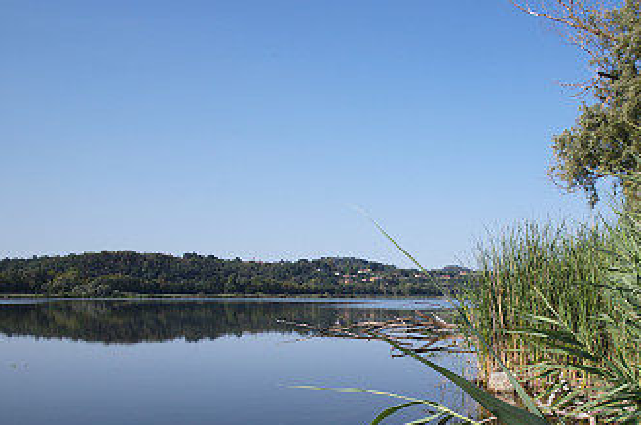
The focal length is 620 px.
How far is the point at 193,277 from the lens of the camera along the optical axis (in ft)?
221

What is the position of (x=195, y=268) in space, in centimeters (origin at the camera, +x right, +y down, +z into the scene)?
(-1229, 635, 6907)

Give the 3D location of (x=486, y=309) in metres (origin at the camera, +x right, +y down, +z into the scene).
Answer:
(2.42, 1.40, 8.74)

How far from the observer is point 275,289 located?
6595 cm

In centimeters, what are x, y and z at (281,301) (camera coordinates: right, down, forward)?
(-371, 978, 6810)

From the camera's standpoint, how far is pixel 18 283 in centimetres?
6882

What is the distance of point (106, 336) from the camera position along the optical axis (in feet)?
85.8

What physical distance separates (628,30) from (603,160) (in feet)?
11.4

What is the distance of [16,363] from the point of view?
55.3 ft

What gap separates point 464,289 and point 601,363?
7.83m

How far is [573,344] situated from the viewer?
2165 mm

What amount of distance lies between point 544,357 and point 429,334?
8.41m

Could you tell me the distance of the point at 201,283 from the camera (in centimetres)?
6688

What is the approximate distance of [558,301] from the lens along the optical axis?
7157 millimetres

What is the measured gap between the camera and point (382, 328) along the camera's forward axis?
1894 centimetres

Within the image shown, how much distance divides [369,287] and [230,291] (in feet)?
58.6
